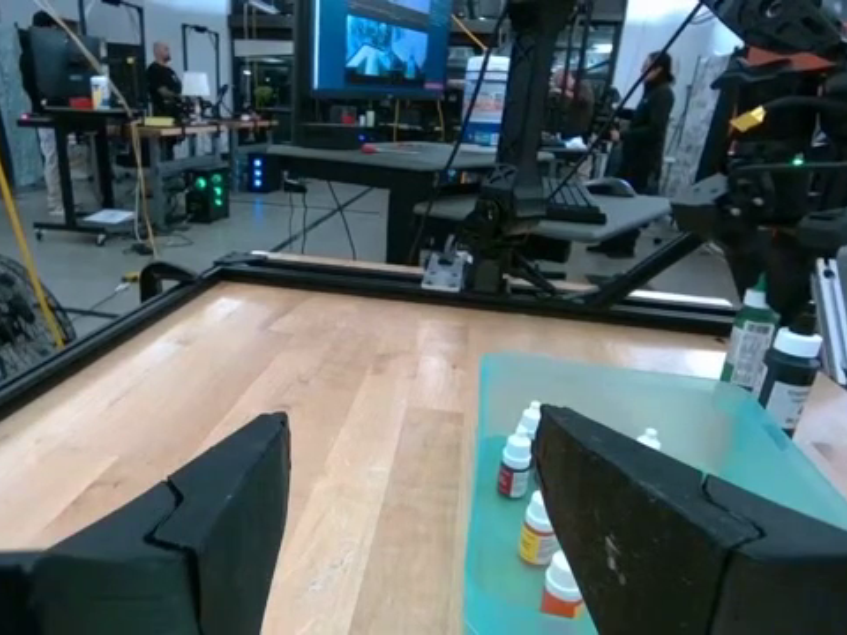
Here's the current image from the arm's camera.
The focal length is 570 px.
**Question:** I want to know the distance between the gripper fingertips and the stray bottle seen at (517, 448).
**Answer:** 288 mm

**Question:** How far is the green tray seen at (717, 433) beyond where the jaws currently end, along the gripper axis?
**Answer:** 272 mm

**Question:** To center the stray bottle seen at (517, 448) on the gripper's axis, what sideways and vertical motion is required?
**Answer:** right by 95 mm, down by 149 mm

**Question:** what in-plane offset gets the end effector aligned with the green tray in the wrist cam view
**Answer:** right by 257 mm, down by 164 mm

